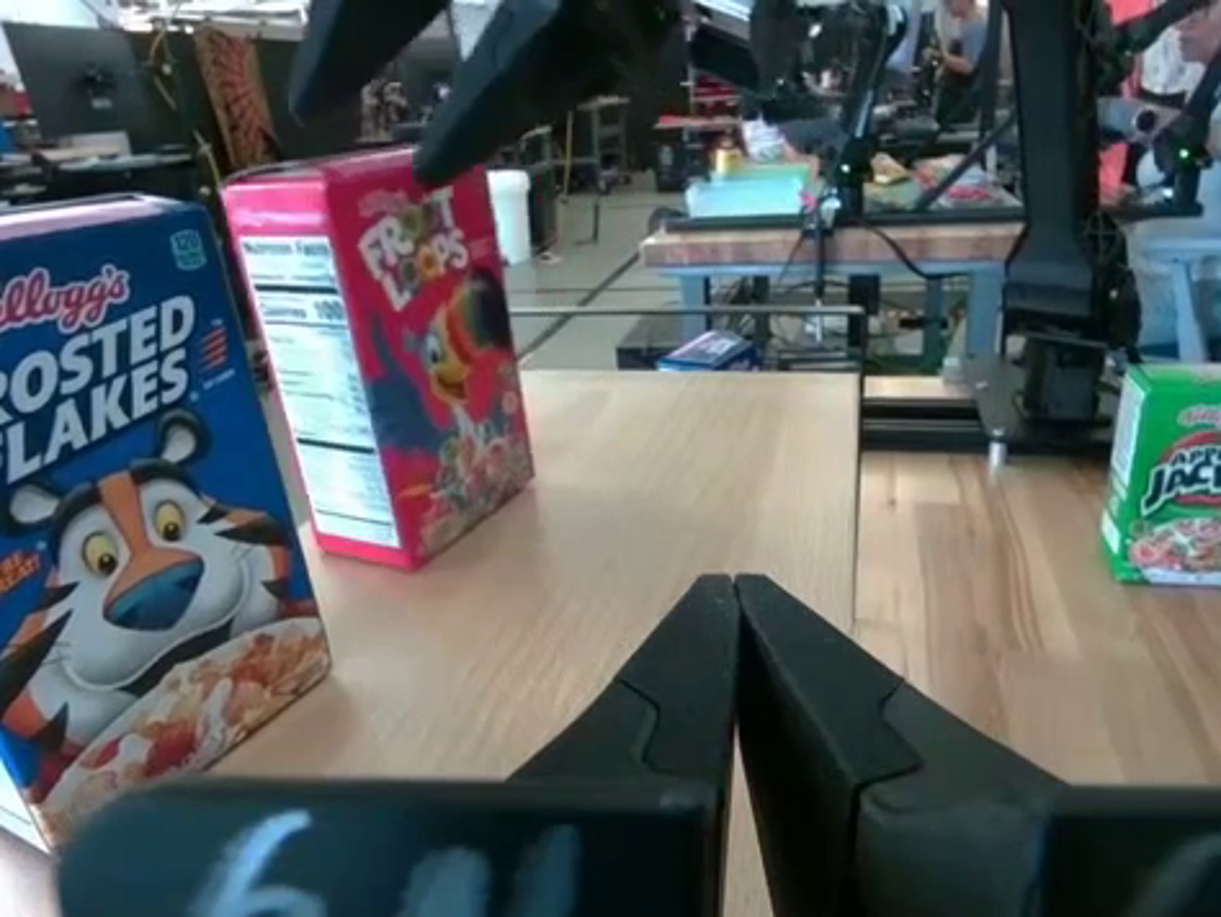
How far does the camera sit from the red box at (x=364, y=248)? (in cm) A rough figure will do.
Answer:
It's 24 centimetres away.
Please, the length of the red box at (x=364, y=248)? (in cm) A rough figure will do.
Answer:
I make the red box at (x=364, y=248) about 13 centimetres.
